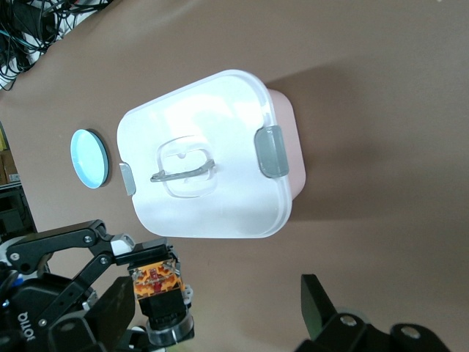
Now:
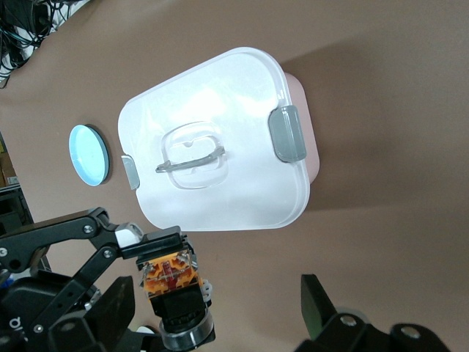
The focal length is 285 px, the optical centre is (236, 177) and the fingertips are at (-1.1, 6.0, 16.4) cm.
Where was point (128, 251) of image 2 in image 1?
[121, 258]
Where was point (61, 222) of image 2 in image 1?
[65, 233]
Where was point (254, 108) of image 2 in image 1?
[242, 127]
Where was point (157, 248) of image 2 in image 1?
[146, 257]
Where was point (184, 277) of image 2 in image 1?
[168, 282]
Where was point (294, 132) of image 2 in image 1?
[278, 150]
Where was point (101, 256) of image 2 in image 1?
[98, 262]
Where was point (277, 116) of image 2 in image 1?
[262, 135]
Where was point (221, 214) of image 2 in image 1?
[210, 222]
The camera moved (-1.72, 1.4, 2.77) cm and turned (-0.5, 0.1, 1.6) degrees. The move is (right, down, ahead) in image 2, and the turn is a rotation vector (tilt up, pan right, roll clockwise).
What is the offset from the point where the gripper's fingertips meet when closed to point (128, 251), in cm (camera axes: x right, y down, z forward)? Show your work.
Match in image 1: (121, 258)
Lens distortion: small
Without the rotation = (121, 258) rotated by (0.5, -0.1, -1.6) degrees = (123, 259)
Shift in y = 259 − 251 = 8 px, too small to triangulate
Estimated depth ≈ 17.7 cm
Right of the camera = (x − centre x) × depth / focal length = (128 − 236) × 17.7 / 285 = -6.7 cm
Down from the camera = (y − centre y) × depth / focal length = (251 − 177) × 17.7 / 285 = 4.6 cm
Offset = (right, down, depth) − fingertips = (-6.7, 4.6, 17.7) − (-1.1, 6.0, 16.4) = (-5.6, -1.4, 1.3) cm
Would closing now pinch that exact spot? no
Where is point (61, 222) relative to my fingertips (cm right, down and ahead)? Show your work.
Match in image 1: (65, 233)
Lens distortion: small, but the shift is too small to rely on once the turn is undone
Estimated depth ≈ 16.6 cm
Right of the camera = (x − centre x) × depth / focal length = (61 − 236) × 16.6 / 285 = -10.2 cm
Down from the camera = (y − centre y) × depth / focal length = (222 − 177) × 16.6 / 285 = 2.6 cm
Offset = (right, down, depth) − fingertips = (-10.2, 2.6, 16.6) − (-1.1, 6.0, 16.4) = (-9.1, -3.4, 0.2) cm
Would closing now pinch that exact spot? no
